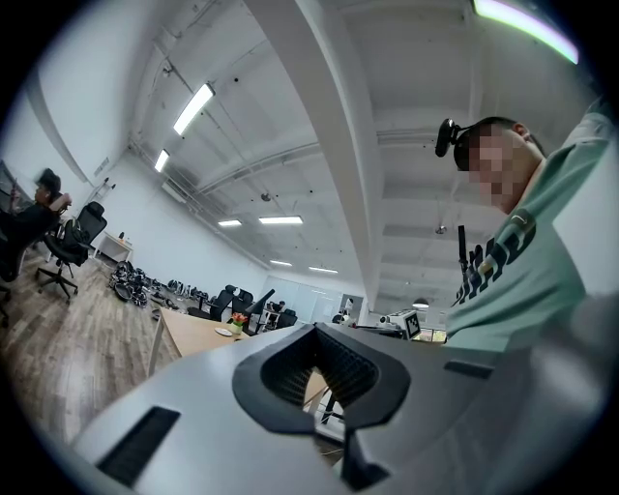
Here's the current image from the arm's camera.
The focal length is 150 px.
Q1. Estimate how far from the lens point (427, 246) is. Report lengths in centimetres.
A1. The camera sees point (427, 246) at a depth of 352 cm.

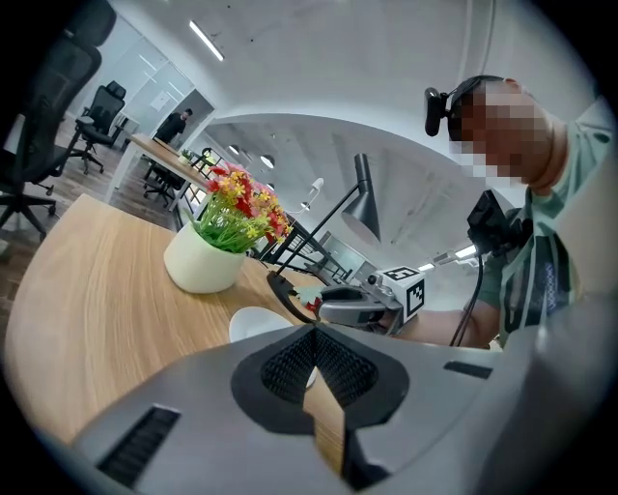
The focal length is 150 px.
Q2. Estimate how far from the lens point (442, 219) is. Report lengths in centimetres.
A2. The camera sees point (442, 219) at a depth of 277 cm.

